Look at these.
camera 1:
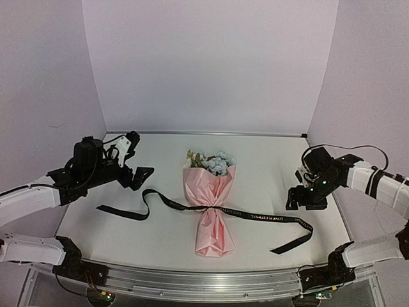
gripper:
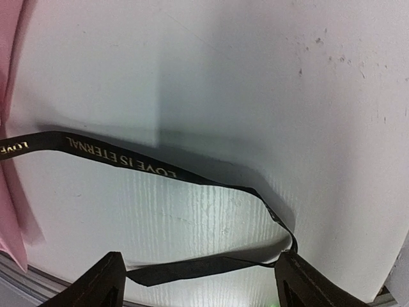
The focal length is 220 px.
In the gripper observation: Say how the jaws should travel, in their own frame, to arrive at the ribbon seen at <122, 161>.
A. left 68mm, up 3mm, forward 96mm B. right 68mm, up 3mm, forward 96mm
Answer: A
